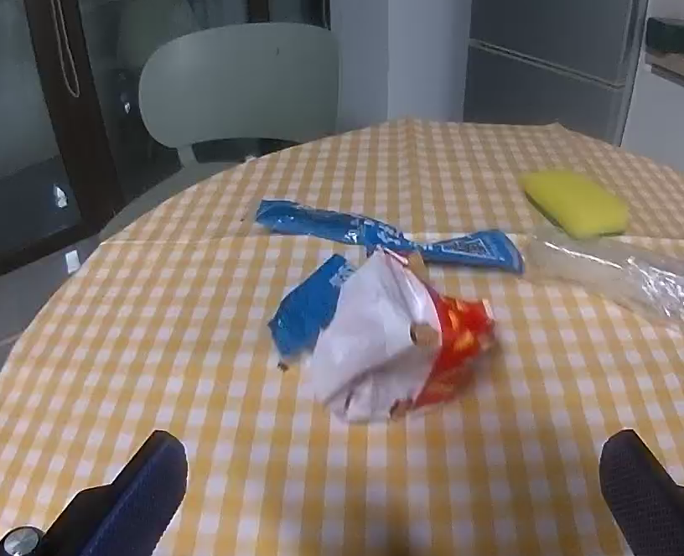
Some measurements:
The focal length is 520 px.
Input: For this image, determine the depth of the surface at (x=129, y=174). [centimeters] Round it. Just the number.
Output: 176
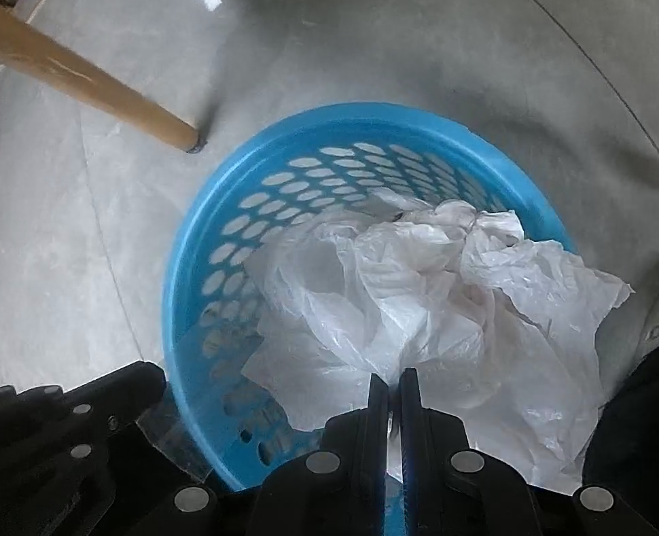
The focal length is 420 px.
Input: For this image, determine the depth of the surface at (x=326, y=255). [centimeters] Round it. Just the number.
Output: 16
